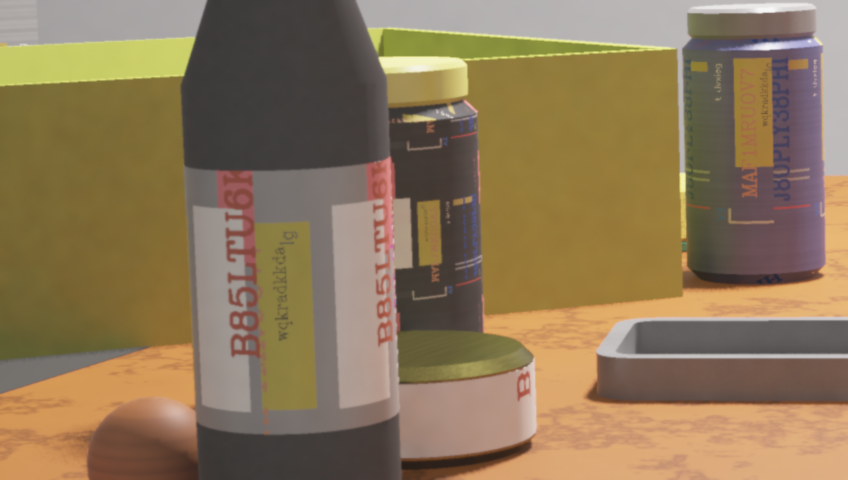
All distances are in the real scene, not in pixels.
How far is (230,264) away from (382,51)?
0.855 m

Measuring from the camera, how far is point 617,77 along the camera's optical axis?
3.844 ft

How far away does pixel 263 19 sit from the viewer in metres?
0.694

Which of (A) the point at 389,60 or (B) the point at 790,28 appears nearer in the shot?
(A) the point at 389,60

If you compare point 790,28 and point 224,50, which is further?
point 790,28

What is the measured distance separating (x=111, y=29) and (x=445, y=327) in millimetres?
3250

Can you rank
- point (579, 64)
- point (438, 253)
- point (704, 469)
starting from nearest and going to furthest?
point (704, 469) → point (438, 253) → point (579, 64)

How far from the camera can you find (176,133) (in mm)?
1097

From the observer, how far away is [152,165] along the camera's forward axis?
3.593 feet

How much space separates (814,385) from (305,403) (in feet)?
0.951

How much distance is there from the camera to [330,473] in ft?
2.312

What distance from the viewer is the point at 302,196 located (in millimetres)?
693

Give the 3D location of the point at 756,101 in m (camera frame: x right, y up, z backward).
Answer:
(0.163, 0.068, -1.211)

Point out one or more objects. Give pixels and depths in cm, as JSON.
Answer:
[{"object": "jar", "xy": [754, 143], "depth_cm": 121.4}]

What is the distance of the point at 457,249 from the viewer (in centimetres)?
92.5

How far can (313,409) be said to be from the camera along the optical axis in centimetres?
70.1

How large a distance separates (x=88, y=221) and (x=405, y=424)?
303mm

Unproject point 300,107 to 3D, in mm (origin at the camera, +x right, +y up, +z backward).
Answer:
(-34, 37, -691)
